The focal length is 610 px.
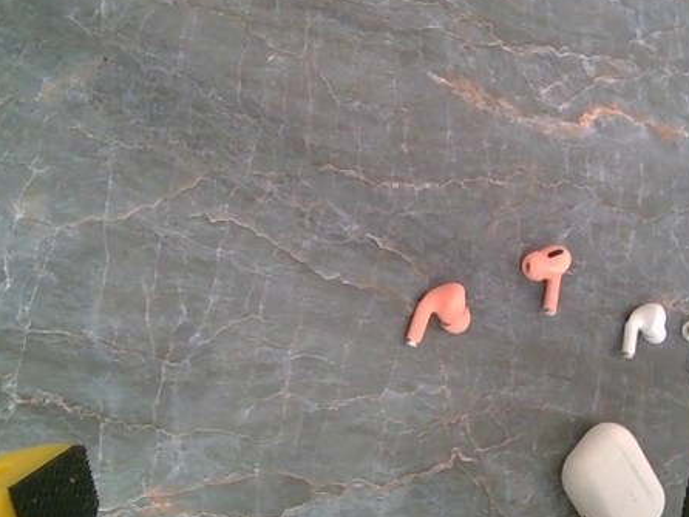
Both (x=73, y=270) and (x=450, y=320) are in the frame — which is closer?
(x=73, y=270)

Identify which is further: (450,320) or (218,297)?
(450,320)

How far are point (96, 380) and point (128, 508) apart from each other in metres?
0.04

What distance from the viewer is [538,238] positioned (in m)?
0.29

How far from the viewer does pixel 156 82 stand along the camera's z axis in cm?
21.7

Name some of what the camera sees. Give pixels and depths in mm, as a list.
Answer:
- shut white charging case (614, 486): 278 mm

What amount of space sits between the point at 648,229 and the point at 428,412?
168 millimetres

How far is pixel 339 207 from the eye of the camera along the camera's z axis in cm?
24.5

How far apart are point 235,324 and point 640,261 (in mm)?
223

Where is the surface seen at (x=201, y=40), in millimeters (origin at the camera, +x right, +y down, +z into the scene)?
(-52, -80, 224)

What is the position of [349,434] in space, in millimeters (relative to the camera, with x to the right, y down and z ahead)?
(2, 70, 243)

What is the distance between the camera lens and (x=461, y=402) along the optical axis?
0.27m

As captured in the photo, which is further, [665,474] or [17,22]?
[665,474]

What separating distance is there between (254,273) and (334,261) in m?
0.03

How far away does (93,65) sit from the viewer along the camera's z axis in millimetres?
208

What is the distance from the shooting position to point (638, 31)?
1.075ft

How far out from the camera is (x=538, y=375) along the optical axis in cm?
28.6

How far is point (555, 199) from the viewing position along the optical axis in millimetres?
295
